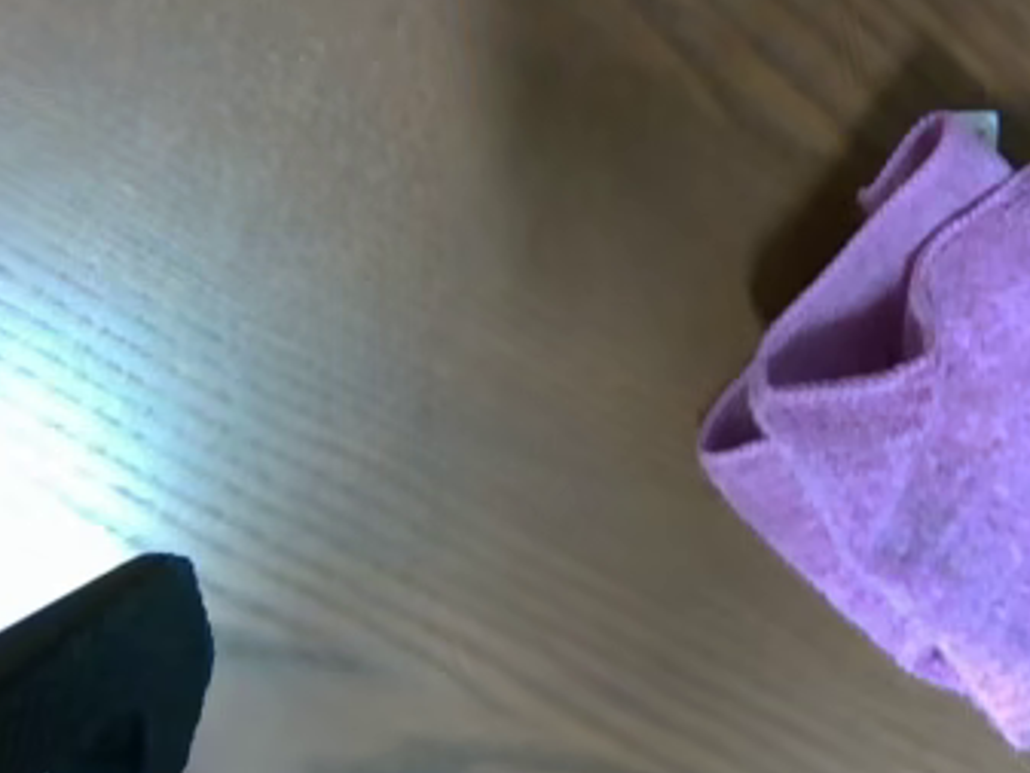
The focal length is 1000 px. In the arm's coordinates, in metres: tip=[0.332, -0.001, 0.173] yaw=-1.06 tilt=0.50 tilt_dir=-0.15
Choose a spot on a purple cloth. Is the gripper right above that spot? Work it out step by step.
Purple cloth: pixel (985, 426)
Spot straight below the gripper: (429, 327)
Offset right in the picture ≈ 0.153 m
Offset up in the picture ≈ -0.030 m
Picture right, in the arm's axes = (cos(yaw), sin(yaw)) = (cos(-1.06), sin(-1.06)) = (0.489, -0.872)
Picture up, in the arm's axes = (-sin(yaw), cos(yaw)) = (0.872, 0.489)
Move = offset right · picture right + offset up · picture up = 0.153 · (0.489, -0.872) + (-0.030) · (0.872, 0.489) = (0.049, -0.148) m
Goal = tip + move = (0.332, -0.001) + (0.049, -0.148) = (0.381, -0.149) m
Distance to move = √(0.049² + (-0.148)²) = 0.156 m
Lined up (within 0.02 m)? 0.156 ≥ 0.02, so no
